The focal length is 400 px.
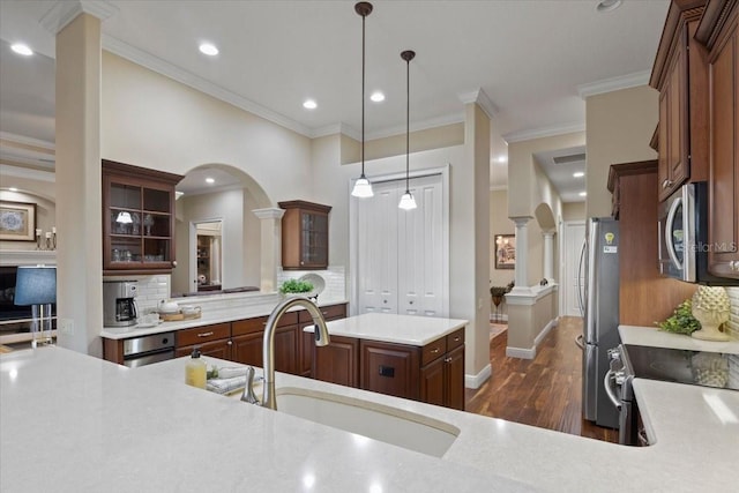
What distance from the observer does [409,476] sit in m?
0.68

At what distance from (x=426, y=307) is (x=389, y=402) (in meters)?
3.30

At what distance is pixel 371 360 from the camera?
281 cm

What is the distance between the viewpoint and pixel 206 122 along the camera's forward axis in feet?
13.6

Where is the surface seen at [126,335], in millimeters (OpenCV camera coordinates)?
(-1745, 638, 2844)

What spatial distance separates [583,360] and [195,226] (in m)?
7.87

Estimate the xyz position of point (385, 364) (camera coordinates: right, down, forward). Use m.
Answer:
(0.11, 0.82, 2.76)

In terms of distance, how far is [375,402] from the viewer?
4.50ft

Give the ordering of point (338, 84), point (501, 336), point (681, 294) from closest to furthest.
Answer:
1. point (681, 294)
2. point (338, 84)
3. point (501, 336)

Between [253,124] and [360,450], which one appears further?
[253,124]

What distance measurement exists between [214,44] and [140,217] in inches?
63.1

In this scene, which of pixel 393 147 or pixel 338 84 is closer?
pixel 338 84

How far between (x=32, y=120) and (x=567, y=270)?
10.7 meters

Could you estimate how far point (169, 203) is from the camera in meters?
3.55

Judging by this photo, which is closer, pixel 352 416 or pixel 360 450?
pixel 360 450

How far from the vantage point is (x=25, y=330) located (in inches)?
238

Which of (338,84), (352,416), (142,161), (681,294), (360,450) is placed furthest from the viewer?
(338,84)

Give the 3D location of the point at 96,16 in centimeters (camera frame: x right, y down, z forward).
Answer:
(-196, -165, 285)

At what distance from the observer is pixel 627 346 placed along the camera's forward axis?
2330 millimetres

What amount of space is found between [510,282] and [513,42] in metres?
6.75

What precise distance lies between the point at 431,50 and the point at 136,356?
3.44 m

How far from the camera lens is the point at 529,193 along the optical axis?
5633mm

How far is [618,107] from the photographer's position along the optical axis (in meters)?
3.96
